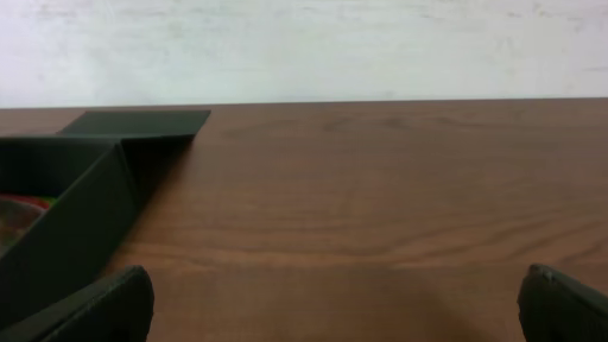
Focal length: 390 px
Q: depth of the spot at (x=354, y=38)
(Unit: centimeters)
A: About 57.3 centimeters.
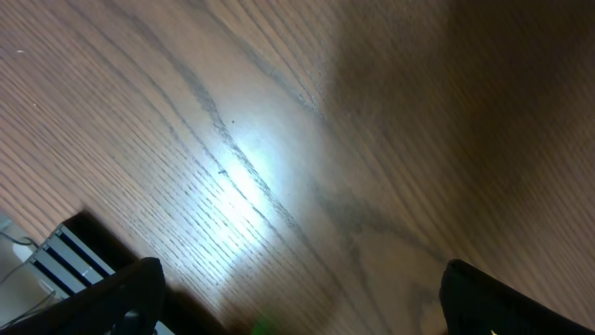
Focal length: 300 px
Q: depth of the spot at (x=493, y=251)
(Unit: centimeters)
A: About 23.1 centimeters.
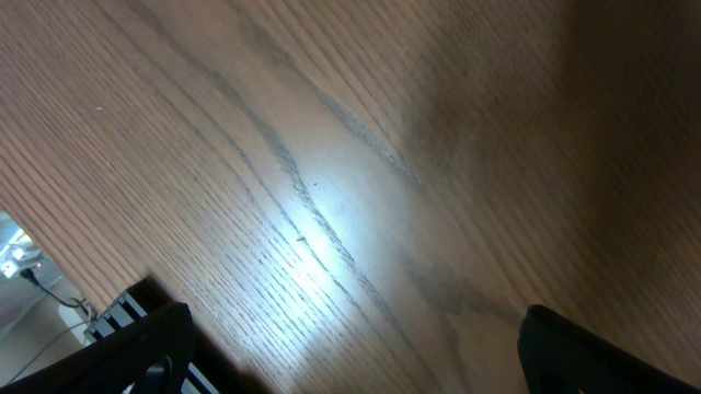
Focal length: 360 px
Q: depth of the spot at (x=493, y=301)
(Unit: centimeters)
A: About 23.0 centimeters.
